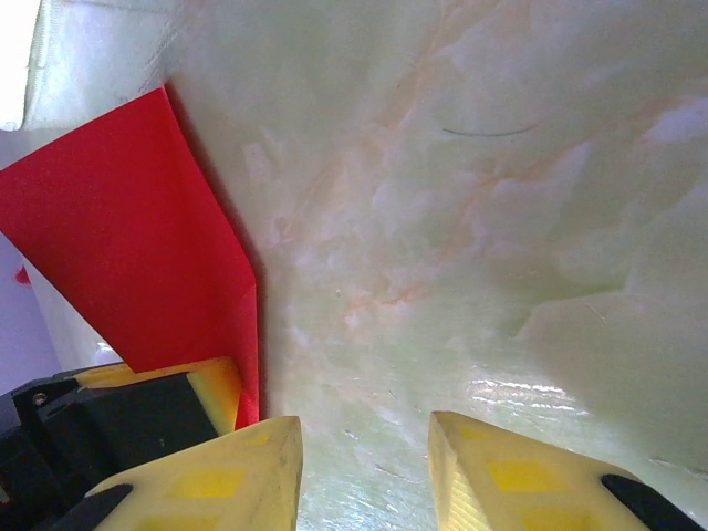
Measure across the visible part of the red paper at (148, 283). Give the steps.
Actual size ≈ 6.9 cm
Edge pixels: (83, 316), (237, 240)
Size in pixels = √((237 − 83)² + (316 − 240)²) = 172 px
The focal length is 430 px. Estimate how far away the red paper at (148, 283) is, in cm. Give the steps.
Depth = focal length × actual size ÷ size in pixels = 430 × 6.9 ÷ 172 = 17.2 cm
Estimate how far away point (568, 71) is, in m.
0.080
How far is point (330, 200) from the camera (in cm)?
13.3
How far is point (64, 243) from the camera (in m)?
0.167
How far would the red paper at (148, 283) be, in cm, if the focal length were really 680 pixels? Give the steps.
Depth = focal length × actual size ÷ size in pixels = 680 × 6.9 ÷ 172 = 27.3 cm
